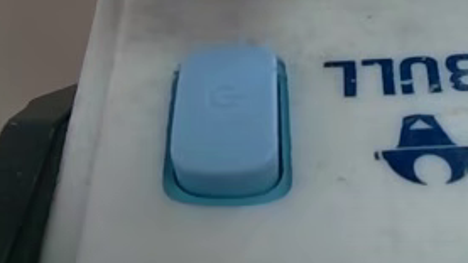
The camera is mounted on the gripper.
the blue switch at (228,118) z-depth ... 70 millimetres
